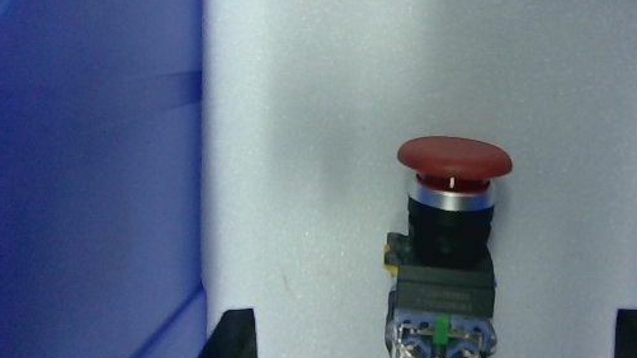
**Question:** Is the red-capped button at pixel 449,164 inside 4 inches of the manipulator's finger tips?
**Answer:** yes

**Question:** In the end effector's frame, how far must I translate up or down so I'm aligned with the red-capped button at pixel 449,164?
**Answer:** 1.5 inches up

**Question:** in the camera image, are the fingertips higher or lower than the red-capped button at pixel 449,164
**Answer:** lower

